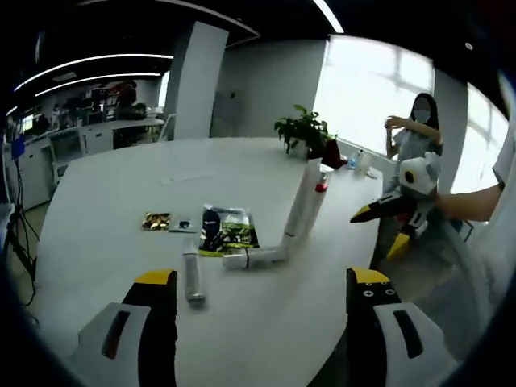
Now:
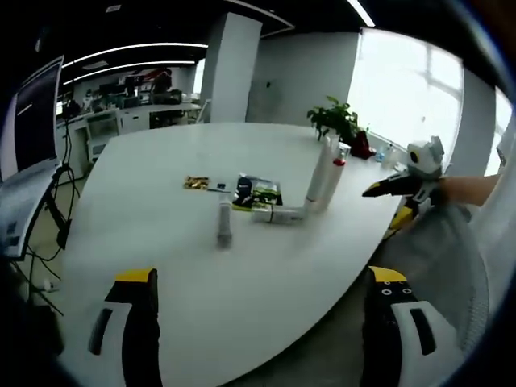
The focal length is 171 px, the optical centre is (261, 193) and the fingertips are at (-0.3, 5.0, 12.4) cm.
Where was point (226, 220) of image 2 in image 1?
[194, 277]
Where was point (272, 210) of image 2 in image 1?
[248, 255]
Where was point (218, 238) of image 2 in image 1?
[188, 301]
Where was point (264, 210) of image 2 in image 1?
[238, 256]
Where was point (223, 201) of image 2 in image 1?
[189, 250]
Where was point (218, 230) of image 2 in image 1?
[186, 289]
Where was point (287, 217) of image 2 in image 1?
[266, 261]
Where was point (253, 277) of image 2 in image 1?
[237, 342]
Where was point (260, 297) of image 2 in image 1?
[250, 362]
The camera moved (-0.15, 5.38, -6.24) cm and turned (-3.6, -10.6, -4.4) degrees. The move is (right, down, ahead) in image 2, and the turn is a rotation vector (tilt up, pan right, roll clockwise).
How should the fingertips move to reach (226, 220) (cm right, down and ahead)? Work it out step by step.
Match in image 1: (194, 277)
Lens distortion: too large to triangulate
Depth by eye ~ 29.5 cm
Right of the camera ~ -6.2 cm
Down from the camera ~ 4.8 cm
From the fingertips = (right, down, depth) - fingertips = (-6.2, 4.8, 29.5) - (-0.3, 5.0, 12.4) = (-5.9, -0.2, 17.1) cm
Between the fingers? no
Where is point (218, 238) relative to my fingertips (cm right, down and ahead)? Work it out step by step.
Match in image 1: (188, 301)
Lens distortion: too large to triangulate
Depth by eye ~ 26.8 cm
Right of the camera ~ -7.0 cm
Down from the camera ~ 7.3 cm
From the fingertips = (right, down, depth) - fingertips = (-7.0, 7.3, 26.8) - (-0.3, 5.0, 12.4) = (-6.7, 2.3, 14.4) cm
Between the fingers? no
